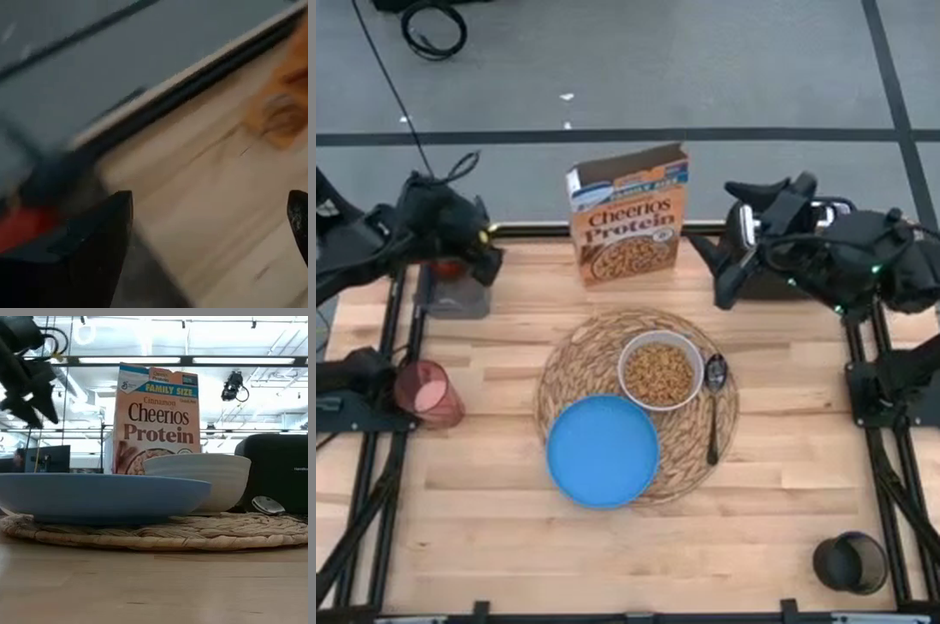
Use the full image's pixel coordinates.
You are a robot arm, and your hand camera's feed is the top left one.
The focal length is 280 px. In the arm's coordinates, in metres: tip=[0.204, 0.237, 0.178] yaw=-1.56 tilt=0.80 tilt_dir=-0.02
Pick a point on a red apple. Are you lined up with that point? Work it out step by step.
Red apple: pixel (6, 231)
Going straight down, the gripper lands at: (197, 257)
Gap right in the picture ~ -0.154 m
Gap up in the picture ~ 0.012 m
Picture right, in the arm's axes = (cos(yaw), sin(yaw)) = (cos(-1.56), sin(-1.56)) = (0.011, -1.000)
Picture up, in the arm's axes = (-sin(yaw), cos(yaw)) = (1.000, 0.011)
Move = gap right * picture right + gap up * picture up = -0.154 * (0.011, -1.000) + 0.012 * (1.000, 0.011) = (0.010, 0.154) m
Goal = tip + move = (0.204, 0.237) + (0.010, 0.154) = (0.214, 0.391) m
Length of the move = sqrt(0.010**2 + 0.154**2) = 0.154 m
Lined up (within 0.02 m)? 0.154 >= 0.02, so no
